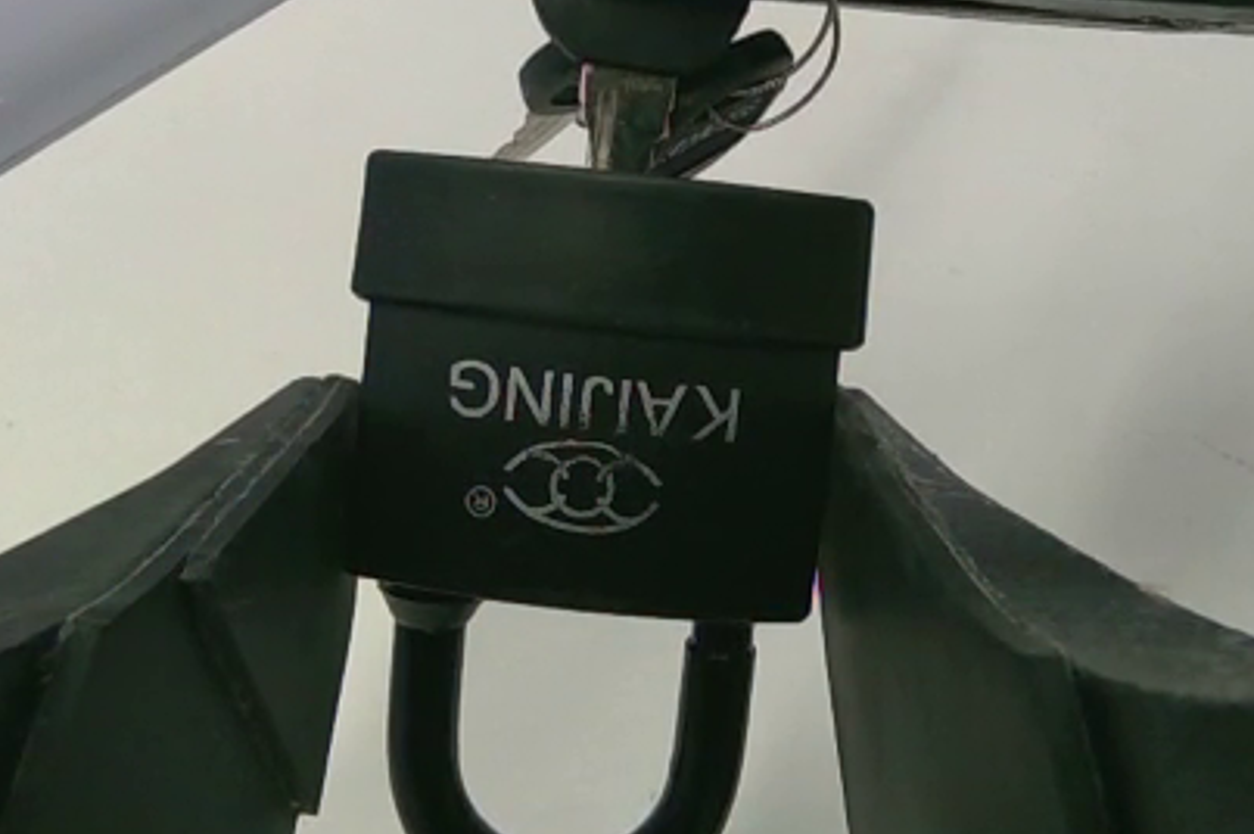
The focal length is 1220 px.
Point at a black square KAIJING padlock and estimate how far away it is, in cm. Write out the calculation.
Pixel: (602, 356)
Edge pixels: (578, 609), (622, 176)
Size in the image = √((622 - 578)² + (609 - 176)²) = 435 px
Real size ≈ 4.8 cm
Distance from the camera = focal length · real size / size in the image = 1220 · 4.8 / 435 = 13.5 cm
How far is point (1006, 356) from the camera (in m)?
0.41
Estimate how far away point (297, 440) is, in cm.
11.8
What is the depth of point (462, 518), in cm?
13.3
